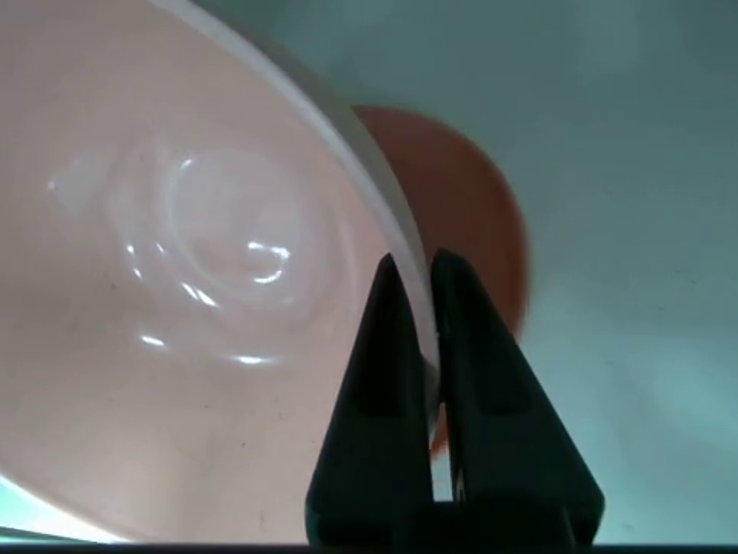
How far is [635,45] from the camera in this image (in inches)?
6.75

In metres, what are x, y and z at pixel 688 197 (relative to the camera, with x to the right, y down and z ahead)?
(0.094, -0.023, 0.142)

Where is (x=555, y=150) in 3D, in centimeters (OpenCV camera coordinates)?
(6.3, -4.2, 16.5)

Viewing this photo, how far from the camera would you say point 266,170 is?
0.139 m

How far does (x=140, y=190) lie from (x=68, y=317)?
48 millimetres

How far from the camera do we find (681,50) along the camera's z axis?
0.540ft

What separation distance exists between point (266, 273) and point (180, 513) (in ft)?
0.243

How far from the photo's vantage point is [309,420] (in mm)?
148

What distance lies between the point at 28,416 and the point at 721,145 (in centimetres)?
22.3

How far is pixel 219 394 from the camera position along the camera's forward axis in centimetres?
16.1

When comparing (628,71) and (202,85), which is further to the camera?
(628,71)

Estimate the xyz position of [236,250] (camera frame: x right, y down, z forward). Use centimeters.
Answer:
(-4.0, -0.8, 15.4)

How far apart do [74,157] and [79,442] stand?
0.085 meters

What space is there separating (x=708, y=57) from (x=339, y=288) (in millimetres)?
144

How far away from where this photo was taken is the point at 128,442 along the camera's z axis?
0.157 metres

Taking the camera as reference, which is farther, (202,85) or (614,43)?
(614,43)

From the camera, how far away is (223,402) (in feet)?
0.526

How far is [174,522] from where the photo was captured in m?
0.147

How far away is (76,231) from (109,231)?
1.0 cm

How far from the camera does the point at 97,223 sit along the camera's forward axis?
0.155 meters
